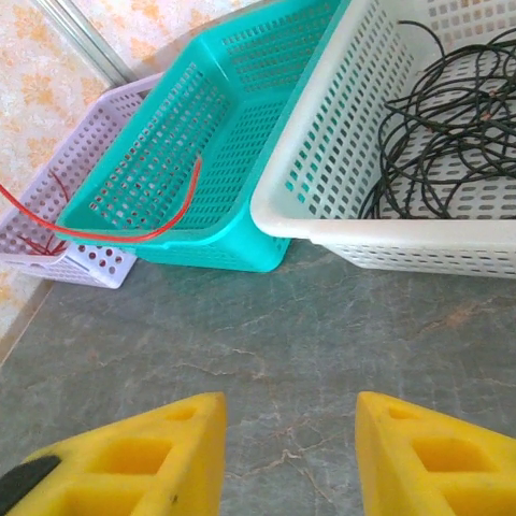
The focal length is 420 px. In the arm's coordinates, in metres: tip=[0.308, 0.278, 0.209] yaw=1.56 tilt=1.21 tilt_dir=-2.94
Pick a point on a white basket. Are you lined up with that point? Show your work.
White basket: at (458, 247)
Where the gripper would land, going straight down: below the image
Gap right in the image ~ 0.043 m
Gap up in the image ~ 0.099 m
Image right, in the arm's axes = (cos(yaw), sin(yaw)) = (cos(1.56), sin(1.56)) = (0.011, 1.000)
Image up, in the arm's axes = (-sin(yaw), cos(yaw)) = (-1.000, 0.011)
Move = gap right * image right + gap up * image up = 0.043 * (0.011, 1.000) + 0.099 * (-1.000, 0.011) = (-0.099, 0.044) m
New position = tip + move = (0.308, 0.278) + (-0.099, 0.044) = (0.209, 0.322) m
Length of the move = sqrt((-0.099)**2 + 0.044**2) = 0.108 m
Lined up (within 0.02 m)? 0.108 >= 0.02, so no
